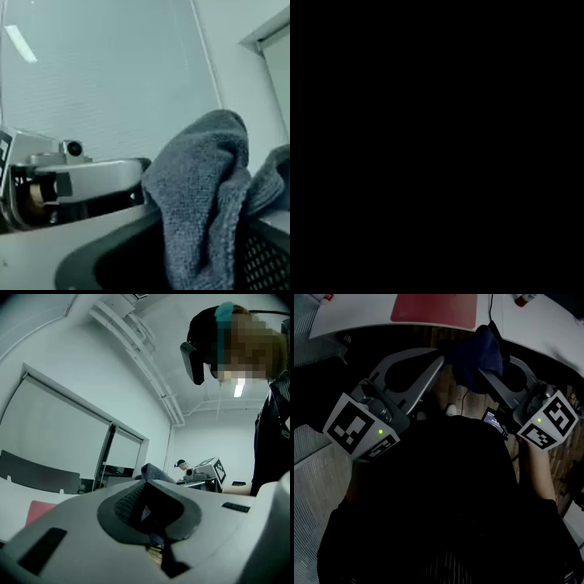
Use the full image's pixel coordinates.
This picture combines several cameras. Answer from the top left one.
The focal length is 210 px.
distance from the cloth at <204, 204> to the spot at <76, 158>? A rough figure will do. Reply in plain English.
That's roughly 7 in.
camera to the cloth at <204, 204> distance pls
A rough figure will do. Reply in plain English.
The cloth at <204, 204> sits about 4 in away.
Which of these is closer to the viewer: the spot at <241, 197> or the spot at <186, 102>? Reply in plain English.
That would be the spot at <241, 197>.
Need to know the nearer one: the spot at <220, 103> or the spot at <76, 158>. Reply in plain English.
I'd say the spot at <76, 158>.
